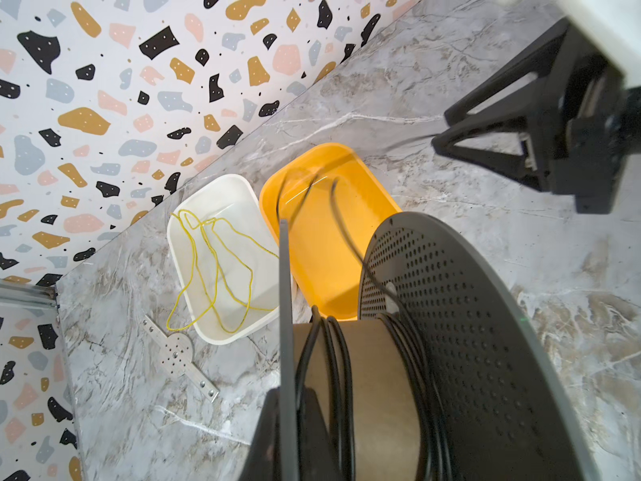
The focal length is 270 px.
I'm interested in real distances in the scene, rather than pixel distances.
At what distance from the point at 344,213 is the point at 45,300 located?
2.185ft

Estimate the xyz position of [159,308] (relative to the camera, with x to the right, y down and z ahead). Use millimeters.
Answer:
(-296, 117, 461)

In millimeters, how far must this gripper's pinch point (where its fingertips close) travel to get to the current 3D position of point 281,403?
30

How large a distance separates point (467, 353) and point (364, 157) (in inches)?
16.62

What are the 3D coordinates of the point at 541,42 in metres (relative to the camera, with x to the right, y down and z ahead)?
(0.127, -0.108, 0.178)

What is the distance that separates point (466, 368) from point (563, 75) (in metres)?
0.148

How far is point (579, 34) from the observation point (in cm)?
15.7

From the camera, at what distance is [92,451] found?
39.9 cm

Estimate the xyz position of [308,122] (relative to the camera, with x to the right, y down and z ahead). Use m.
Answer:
(-0.027, -0.212, 0.532)

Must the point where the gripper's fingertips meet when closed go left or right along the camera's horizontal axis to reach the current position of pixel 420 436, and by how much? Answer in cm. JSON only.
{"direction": "right", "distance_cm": 4.8}

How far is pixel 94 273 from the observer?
0.518 meters

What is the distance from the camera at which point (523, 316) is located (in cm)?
7.8

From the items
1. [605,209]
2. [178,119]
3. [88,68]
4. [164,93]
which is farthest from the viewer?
[178,119]

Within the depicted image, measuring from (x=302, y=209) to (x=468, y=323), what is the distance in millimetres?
383

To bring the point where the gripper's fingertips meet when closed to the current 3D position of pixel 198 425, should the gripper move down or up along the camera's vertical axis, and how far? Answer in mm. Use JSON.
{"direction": "down", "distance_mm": 209}

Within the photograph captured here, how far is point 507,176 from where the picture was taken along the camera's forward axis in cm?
19.9

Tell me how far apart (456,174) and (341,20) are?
1.146 feet

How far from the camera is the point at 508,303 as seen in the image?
0.080 m

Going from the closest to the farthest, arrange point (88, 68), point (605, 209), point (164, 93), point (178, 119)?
point (605, 209) → point (88, 68) → point (164, 93) → point (178, 119)

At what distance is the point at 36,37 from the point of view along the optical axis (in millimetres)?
304

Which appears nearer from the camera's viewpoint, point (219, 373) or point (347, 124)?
point (219, 373)

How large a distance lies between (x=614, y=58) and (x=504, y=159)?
0.065 metres

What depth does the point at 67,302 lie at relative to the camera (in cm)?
50.7

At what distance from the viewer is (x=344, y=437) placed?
0.101 metres

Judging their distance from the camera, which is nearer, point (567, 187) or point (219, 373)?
point (567, 187)

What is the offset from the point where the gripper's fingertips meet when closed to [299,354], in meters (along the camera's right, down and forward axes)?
(0.000, -0.009, 0.024)

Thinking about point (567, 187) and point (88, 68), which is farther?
point (88, 68)
